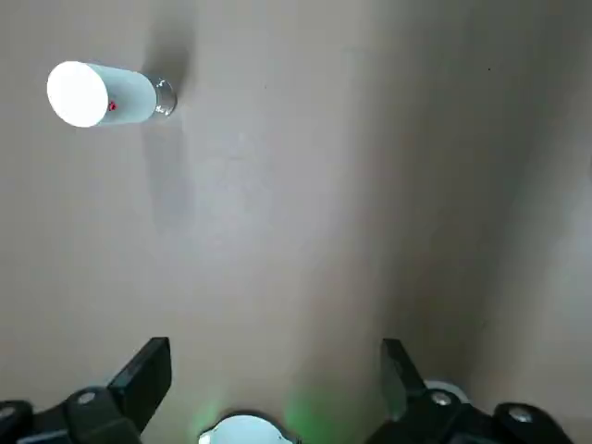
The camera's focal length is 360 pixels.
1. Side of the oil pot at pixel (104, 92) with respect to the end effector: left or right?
left
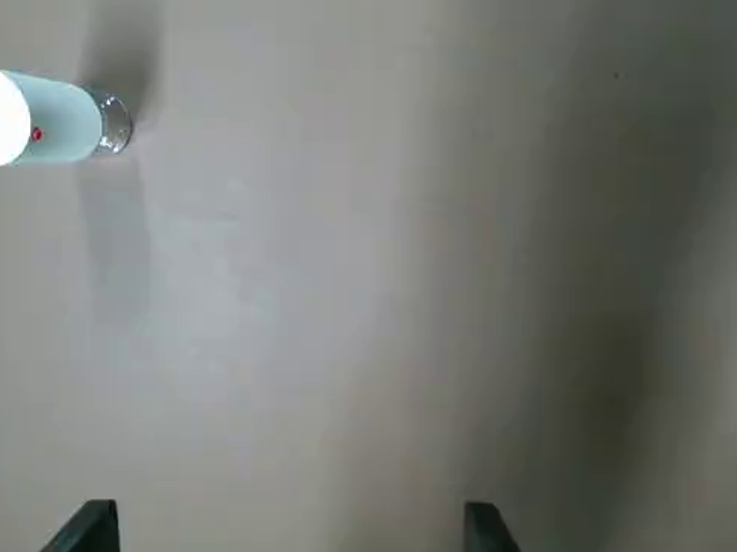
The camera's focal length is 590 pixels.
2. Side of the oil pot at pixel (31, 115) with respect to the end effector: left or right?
left
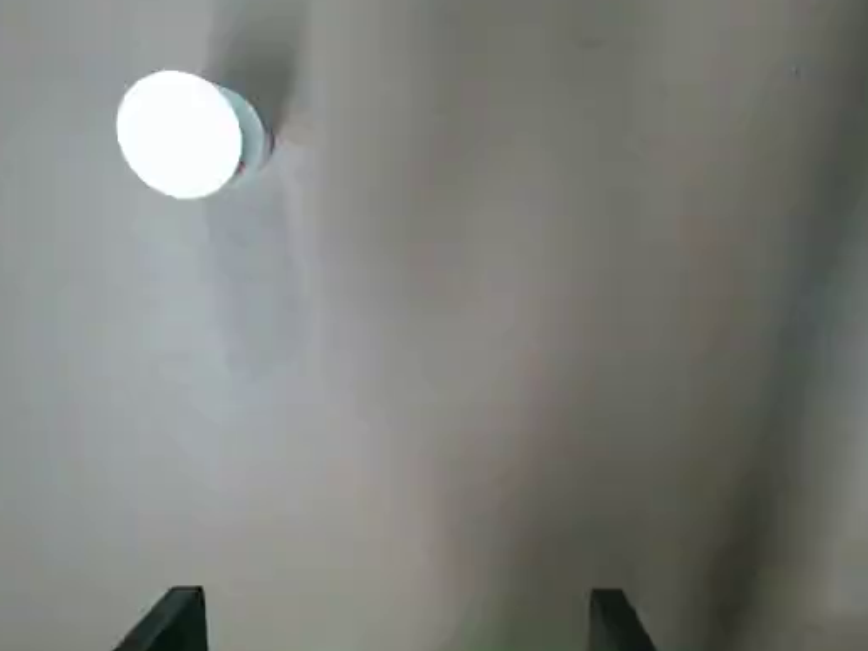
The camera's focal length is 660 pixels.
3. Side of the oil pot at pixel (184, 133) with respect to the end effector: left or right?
left
